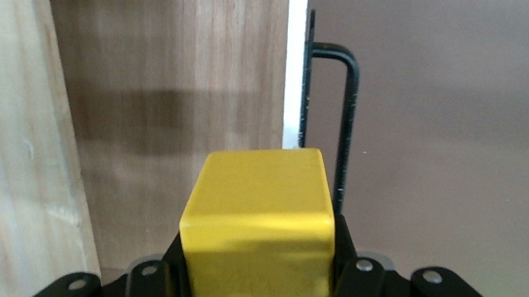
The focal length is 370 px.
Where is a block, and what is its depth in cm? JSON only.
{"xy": [256, 224], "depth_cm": 11.3}
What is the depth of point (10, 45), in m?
0.182
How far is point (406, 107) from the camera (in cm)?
39.1
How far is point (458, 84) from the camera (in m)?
0.376
